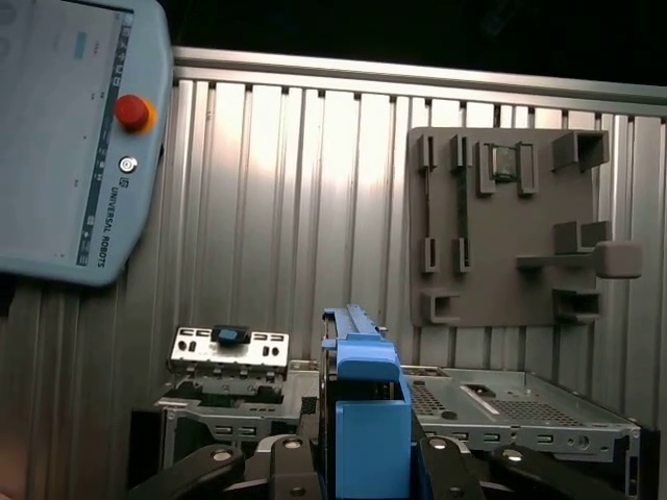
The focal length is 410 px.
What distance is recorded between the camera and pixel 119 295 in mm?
438

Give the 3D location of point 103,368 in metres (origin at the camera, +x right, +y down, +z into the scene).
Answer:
(-0.244, 0.119, 0.433)

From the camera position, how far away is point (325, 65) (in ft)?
1.49

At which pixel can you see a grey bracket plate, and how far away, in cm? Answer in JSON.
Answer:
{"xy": [500, 229], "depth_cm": 45.1}

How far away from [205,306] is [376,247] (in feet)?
0.64

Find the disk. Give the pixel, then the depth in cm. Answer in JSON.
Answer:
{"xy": [365, 365], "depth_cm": 10.9}

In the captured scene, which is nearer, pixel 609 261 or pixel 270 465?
pixel 270 465

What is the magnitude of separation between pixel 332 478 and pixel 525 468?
4.9 cm

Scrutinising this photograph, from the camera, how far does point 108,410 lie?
433 mm

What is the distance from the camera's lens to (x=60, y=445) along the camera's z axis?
1.406 ft

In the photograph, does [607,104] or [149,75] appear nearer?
[149,75]

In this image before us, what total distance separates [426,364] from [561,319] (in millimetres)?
158

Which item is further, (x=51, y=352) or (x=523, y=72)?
(x=523, y=72)

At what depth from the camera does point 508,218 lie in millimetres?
452

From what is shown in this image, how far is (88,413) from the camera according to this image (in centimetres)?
43.1

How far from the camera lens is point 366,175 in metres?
0.45

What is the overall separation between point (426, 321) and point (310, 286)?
0.13m

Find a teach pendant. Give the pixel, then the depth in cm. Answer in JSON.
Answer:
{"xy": [73, 135], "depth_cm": 40.8}

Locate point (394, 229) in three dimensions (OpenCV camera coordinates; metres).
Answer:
(0.067, -0.029, 0.453)

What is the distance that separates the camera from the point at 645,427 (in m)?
0.29
